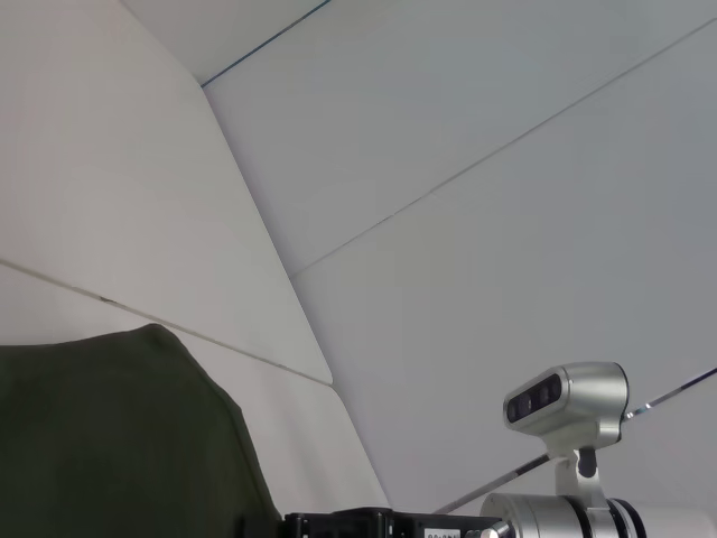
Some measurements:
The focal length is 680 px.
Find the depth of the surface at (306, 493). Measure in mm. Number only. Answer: 638
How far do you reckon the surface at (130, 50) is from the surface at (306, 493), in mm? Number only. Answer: 598
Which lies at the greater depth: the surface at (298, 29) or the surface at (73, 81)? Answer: surface at (298, 29)
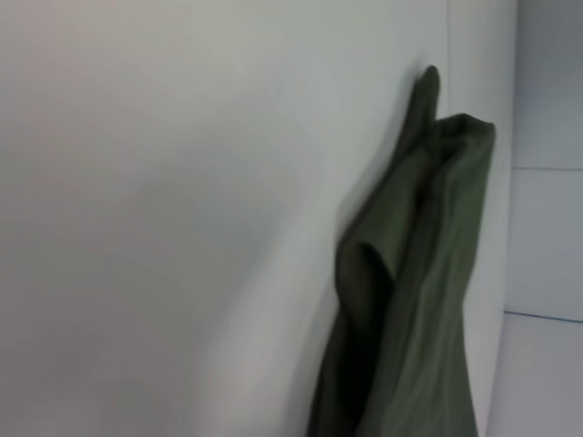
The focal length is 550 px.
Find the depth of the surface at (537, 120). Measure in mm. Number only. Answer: 986
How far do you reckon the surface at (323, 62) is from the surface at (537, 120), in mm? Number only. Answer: 920
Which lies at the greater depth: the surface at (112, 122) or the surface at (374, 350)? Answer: surface at (374, 350)
